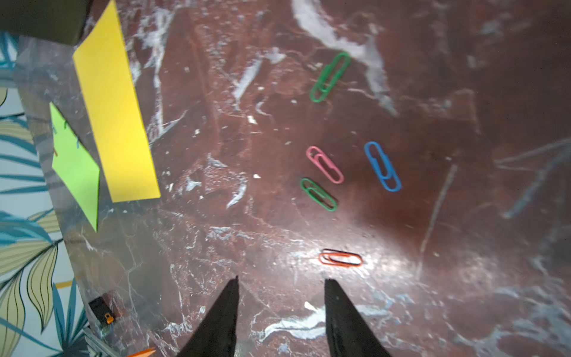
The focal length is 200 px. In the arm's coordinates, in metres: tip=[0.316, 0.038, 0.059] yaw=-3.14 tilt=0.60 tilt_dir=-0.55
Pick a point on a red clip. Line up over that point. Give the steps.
Red clip: pixel (340, 257)
Where the gripper would land: (319, 243)
Gap right in the image ~ 0.015 m
Gap up in the image ~ -0.006 m
Image right, in the arm's axes = (cos(yaw), sin(yaw)) = (cos(-3.14), sin(-3.14)) = (-1.000, -0.002)
Image up, in the arm's axes = (-sin(yaw), cos(yaw)) = (0.002, -1.000)
Move = gap right * image right + gap up * image up = 0.015 * (-1.000, -0.002) + (-0.006) * (0.002, -1.000) = (-0.015, 0.006) m
Goal = tip + move = (0.316, 0.038) + (-0.015, 0.006) = (0.301, 0.044) m
Length of the move = sqrt((-0.015)**2 + 0.006**2) = 0.016 m
Lined up to begin with (within 0.02 m)? 0.016 < 0.02, so yes
